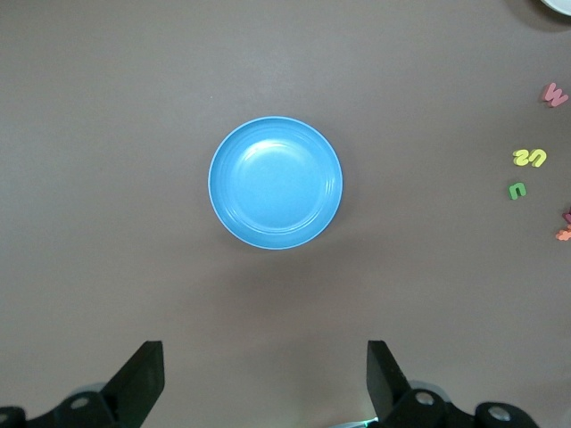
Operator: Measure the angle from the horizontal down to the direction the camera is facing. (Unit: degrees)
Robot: 78
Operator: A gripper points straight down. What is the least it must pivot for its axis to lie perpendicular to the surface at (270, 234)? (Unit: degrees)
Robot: 24
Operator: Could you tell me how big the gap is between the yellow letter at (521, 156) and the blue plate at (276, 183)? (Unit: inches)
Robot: 11
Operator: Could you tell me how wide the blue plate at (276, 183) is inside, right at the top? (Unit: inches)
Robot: 7
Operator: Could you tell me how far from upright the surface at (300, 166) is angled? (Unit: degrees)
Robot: 88
